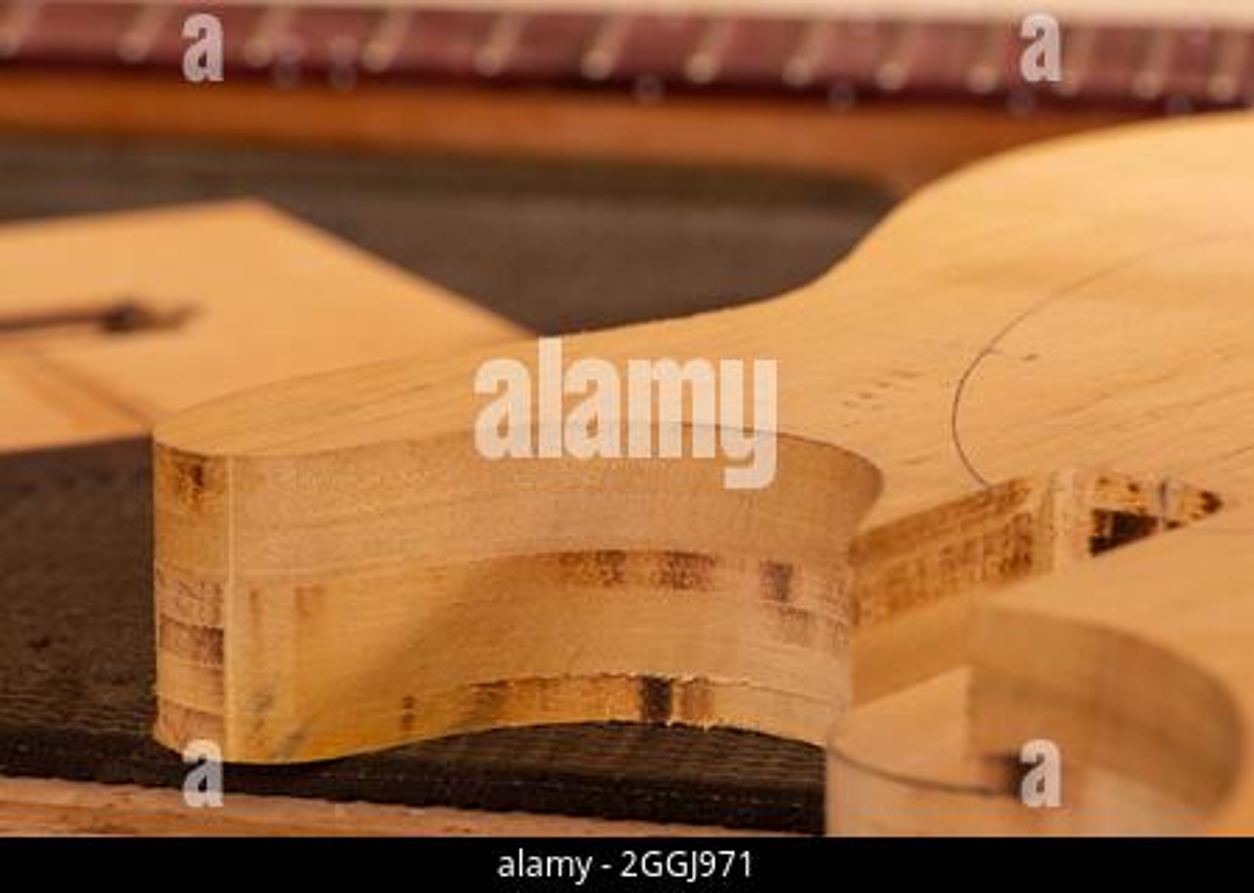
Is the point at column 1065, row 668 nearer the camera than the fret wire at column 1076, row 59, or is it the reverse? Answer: The point at column 1065, row 668
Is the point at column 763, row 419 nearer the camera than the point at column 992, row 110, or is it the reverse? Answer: The point at column 763, row 419
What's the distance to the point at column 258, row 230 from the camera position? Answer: 2.14 metres
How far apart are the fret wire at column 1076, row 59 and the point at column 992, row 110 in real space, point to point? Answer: 0.05 metres
